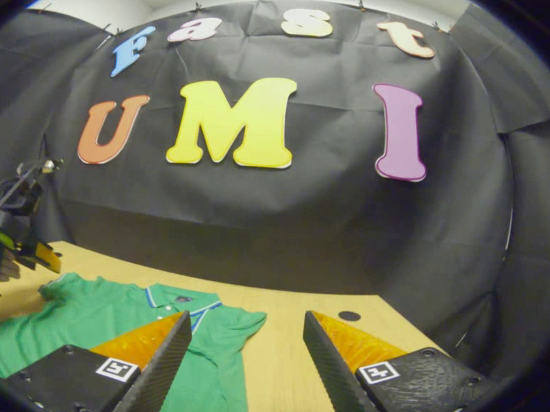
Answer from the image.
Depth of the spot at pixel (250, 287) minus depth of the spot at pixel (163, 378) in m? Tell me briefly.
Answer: 0.520 meters behind.
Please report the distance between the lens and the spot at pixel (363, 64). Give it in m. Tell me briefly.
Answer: About 0.573 meters.
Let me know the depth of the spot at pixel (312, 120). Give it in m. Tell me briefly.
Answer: It's roughly 0.561 meters from the lens.
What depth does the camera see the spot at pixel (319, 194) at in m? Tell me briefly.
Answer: 0.540 meters or so.
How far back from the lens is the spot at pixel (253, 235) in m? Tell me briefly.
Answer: Around 0.559 meters.
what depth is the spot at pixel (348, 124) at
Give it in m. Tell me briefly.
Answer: 0.544 meters.
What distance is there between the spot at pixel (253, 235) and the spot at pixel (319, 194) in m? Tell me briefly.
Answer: About 0.195 meters apart.
